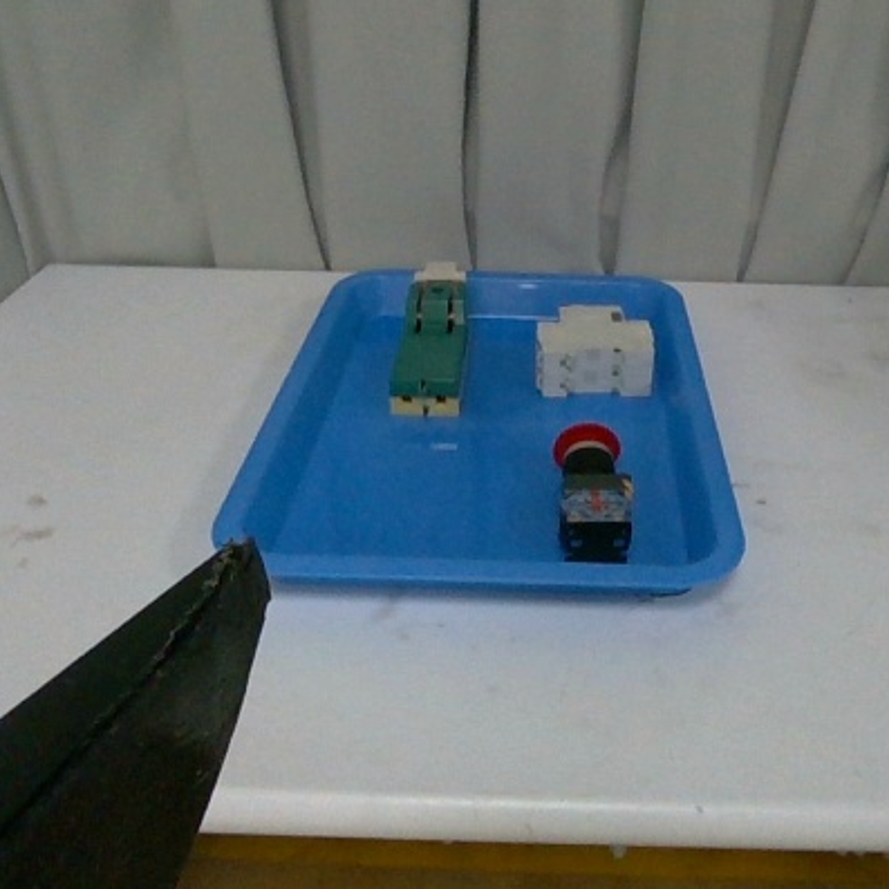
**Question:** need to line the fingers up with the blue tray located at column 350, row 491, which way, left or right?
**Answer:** left

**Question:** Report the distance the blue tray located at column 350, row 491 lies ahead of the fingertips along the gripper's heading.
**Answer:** 0.333m

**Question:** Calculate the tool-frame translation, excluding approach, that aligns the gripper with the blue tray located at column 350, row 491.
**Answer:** 0.113m left and 0.251m down

